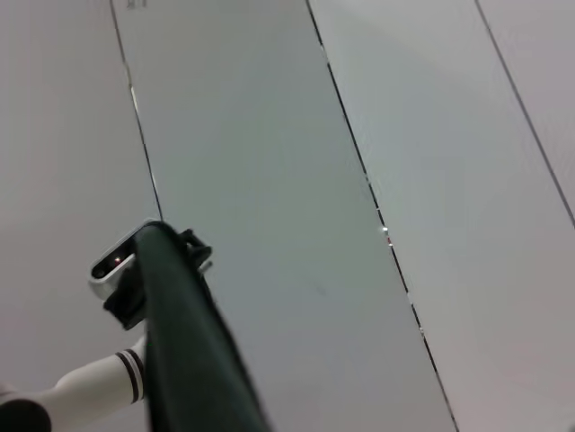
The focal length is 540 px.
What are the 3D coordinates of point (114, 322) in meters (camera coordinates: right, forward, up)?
(-0.272, 0.834, -0.160)

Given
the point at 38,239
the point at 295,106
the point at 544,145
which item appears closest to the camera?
the point at 544,145

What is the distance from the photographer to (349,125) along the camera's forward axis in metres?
1.049

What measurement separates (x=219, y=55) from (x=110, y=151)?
0.282 m

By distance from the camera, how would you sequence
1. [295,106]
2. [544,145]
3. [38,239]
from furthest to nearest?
[295,106] → [38,239] → [544,145]

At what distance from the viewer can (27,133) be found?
89.9 centimetres

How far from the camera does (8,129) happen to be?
35.21 inches

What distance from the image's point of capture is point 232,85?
101.9 cm

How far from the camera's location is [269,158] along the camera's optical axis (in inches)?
38.78

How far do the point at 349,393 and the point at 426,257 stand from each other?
0.256 metres

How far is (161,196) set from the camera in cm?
91.5

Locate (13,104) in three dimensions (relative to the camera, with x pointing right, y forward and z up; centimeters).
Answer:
(-46.4, 91.0, 18.7)

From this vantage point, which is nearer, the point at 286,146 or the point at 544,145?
the point at 544,145

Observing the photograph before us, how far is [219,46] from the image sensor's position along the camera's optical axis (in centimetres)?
104.2

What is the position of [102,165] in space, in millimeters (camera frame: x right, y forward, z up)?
(-317, 911, 87)

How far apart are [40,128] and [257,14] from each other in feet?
1.526

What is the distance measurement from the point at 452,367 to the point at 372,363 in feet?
0.426

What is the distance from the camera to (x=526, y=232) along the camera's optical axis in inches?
28.61

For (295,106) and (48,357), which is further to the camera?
(295,106)

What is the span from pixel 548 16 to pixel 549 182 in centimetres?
19.7

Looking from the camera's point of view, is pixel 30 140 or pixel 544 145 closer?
pixel 544 145

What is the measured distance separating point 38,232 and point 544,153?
2.409 ft

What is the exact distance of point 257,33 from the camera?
1.071 m
